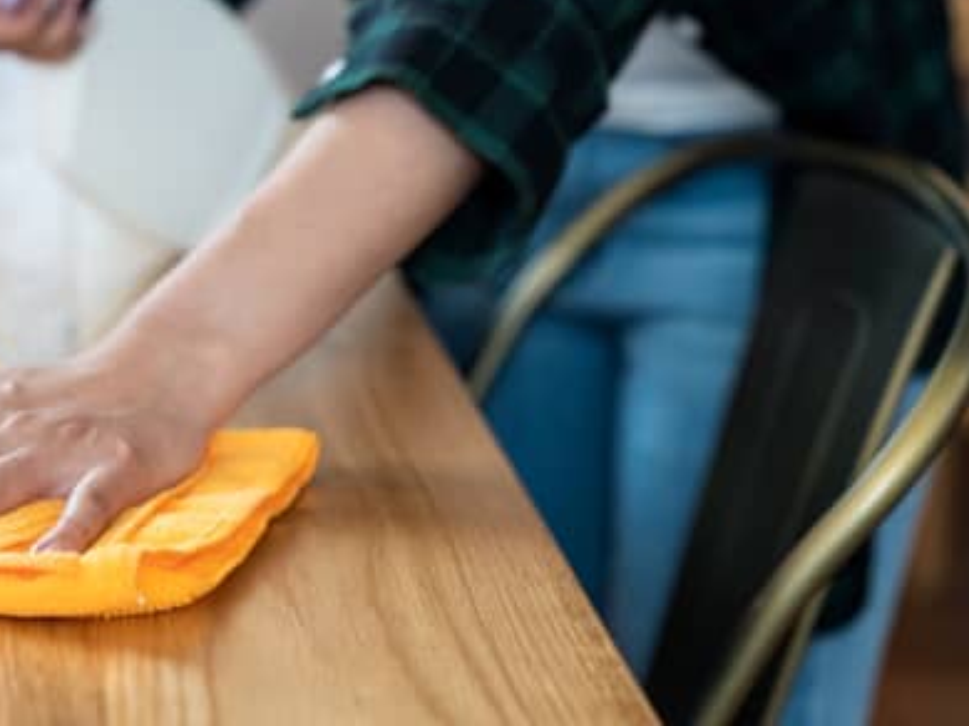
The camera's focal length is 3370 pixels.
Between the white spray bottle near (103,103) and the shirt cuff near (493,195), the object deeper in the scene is the white spray bottle.
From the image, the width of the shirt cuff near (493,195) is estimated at 0.11 metres.
